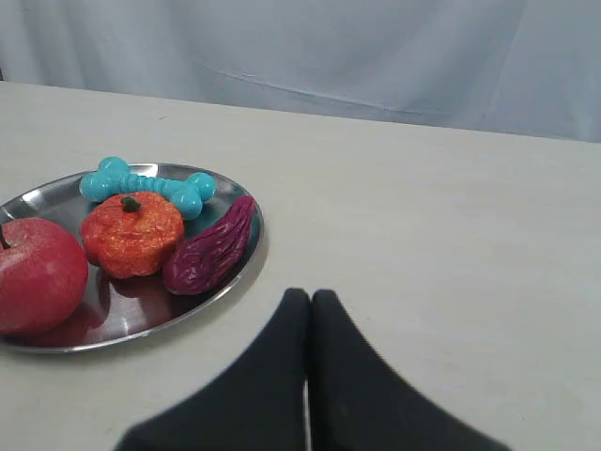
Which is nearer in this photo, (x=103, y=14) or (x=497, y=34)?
(x=497, y=34)

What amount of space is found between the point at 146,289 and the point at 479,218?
1.072 ft

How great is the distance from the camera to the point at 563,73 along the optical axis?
93.7cm

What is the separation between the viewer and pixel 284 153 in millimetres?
595

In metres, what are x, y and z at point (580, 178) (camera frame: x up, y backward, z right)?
(0.032, -0.539, 0.324)

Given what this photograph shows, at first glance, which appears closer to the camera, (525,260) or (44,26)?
(525,260)

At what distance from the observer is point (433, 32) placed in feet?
3.180

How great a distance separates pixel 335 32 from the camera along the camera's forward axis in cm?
101.9

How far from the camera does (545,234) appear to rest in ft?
1.478

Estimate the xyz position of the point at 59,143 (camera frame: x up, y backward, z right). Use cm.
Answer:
(8.4, -61.9, -31.8)

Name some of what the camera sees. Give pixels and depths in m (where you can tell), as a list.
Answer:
- bone [151,186]
- plate [236,268]: 0.395 m

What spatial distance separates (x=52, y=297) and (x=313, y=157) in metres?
0.346

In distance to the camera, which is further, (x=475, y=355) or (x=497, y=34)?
(x=497, y=34)

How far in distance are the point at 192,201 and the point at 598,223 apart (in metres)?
0.404

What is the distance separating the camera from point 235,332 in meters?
0.348

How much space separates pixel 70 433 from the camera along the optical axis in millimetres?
284

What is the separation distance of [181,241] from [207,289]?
0.184 ft

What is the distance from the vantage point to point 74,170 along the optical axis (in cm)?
55.5
